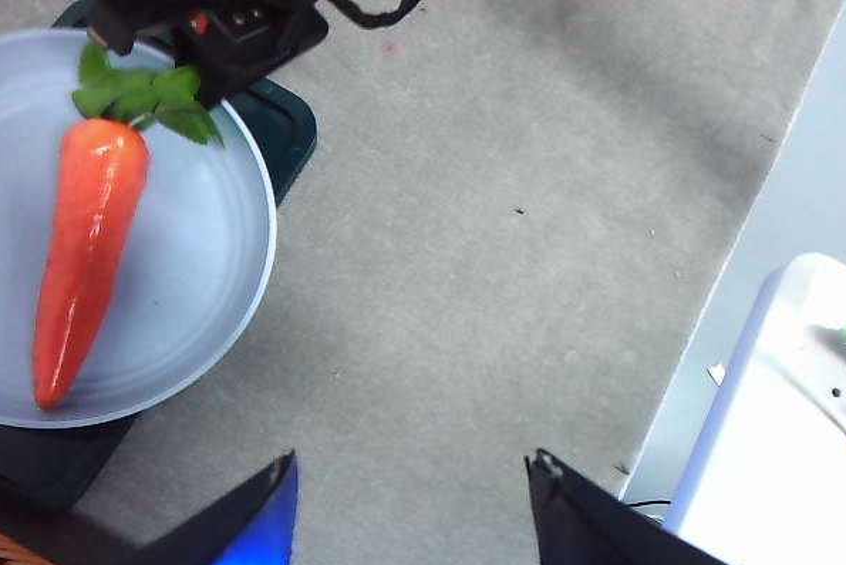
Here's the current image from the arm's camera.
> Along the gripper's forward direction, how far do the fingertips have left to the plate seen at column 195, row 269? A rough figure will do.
222 mm
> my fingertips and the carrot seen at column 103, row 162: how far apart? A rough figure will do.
262 mm
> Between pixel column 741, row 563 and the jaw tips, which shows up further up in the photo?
the jaw tips
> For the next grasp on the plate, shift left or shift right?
left
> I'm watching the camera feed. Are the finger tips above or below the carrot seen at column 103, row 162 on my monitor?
below
